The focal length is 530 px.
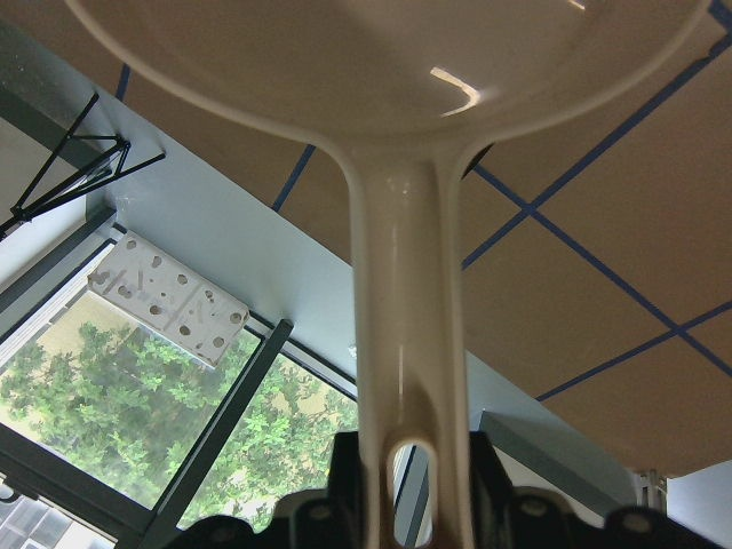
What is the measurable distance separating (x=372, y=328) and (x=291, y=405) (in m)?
2.211

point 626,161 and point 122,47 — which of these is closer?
point 122,47

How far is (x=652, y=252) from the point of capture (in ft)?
1.775

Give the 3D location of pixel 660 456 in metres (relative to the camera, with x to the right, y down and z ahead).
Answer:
(0.385, 0.238, 0.700)

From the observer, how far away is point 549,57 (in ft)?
0.649

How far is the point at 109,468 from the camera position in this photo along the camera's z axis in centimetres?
183.5

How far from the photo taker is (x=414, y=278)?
144mm

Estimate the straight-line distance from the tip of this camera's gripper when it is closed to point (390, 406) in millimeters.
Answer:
31

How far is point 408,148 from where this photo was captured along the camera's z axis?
0.151 m

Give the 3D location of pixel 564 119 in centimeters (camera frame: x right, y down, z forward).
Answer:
(6.2, -5.0, 16.9)

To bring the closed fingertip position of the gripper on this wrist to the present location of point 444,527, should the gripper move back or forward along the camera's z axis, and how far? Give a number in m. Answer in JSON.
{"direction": "back", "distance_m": 0.023}

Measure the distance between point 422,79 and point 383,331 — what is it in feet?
0.344

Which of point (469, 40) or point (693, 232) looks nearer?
point (469, 40)

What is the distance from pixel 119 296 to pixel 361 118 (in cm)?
211.7

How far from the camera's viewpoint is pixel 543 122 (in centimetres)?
16.6

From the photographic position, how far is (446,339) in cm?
14.3

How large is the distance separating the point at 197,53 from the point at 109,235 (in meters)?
2.222

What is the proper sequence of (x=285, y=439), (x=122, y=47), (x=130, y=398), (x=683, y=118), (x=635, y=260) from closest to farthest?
(x=122, y=47) < (x=683, y=118) < (x=635, y=260) < (x=130, y=398) < (x=285, y=439)

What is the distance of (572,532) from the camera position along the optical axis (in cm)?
10.7

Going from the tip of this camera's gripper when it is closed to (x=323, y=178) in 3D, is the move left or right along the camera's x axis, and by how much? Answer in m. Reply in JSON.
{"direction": "left", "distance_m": 0.066}

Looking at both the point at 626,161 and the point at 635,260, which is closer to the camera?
the point at 626,161

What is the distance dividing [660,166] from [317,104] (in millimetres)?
417

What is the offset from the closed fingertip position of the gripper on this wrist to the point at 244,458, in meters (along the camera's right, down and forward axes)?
(-0.496, 0.646, 1.896)

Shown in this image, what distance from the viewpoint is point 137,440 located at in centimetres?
193.3

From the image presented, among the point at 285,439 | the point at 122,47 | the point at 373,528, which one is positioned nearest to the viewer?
the point at 373,528

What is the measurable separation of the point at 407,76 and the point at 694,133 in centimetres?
38.6

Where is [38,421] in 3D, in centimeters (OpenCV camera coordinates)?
(-113.1, 49.5, 180.8)
